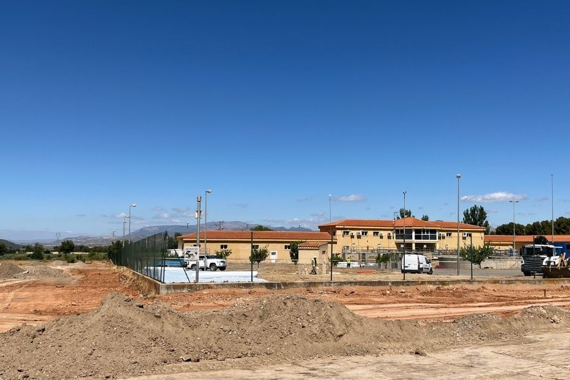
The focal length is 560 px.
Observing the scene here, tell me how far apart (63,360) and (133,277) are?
24.4 m

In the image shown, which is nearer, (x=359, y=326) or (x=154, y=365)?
(x=154, y=365)

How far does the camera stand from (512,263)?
56630mm

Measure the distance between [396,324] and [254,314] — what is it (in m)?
3.22

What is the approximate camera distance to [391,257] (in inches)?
2177

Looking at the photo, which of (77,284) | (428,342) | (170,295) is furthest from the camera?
(77,284)

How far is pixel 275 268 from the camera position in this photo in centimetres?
4791

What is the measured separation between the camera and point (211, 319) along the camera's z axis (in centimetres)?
1157

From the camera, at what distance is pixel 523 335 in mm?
13024

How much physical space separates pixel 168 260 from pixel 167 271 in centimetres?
68

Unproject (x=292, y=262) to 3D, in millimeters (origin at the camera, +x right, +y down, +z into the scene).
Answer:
(594, 6217, 47412)

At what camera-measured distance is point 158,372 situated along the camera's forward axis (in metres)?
8.87

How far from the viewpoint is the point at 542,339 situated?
12.5m

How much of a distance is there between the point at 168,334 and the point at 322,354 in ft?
9.59

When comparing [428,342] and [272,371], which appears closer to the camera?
[272,371]

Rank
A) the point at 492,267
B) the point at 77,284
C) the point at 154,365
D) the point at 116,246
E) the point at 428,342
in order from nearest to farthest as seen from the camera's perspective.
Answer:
the point at 154,365
the point at 428,342
the point at 77,284
the point at 492,267
the point at 116,246

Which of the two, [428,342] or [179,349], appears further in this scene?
[428,342]

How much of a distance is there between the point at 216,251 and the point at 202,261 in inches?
933

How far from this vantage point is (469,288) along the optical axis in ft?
87.9

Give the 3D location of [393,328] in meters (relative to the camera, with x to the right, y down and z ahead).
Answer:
(2.37, 3.02, 12.15)

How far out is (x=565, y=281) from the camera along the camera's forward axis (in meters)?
29.5

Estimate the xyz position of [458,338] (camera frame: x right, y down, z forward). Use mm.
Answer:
(3842, 3289, 12326)

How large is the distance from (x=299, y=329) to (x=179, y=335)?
94.6 inches
